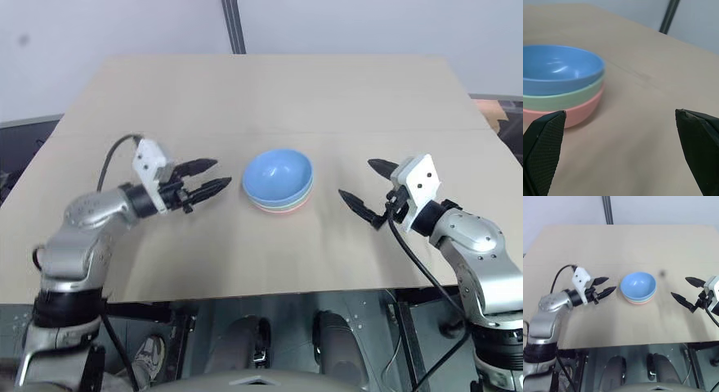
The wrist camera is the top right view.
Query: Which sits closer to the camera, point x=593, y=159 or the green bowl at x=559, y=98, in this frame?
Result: green bowl at x=559, y=98
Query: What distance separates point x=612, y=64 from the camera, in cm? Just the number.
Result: 39.1
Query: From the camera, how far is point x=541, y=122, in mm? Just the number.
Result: 73
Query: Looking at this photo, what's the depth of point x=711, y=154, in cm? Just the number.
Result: 6.8
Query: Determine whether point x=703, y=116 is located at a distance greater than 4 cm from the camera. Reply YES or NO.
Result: YES
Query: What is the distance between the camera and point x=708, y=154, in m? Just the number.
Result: 0.070
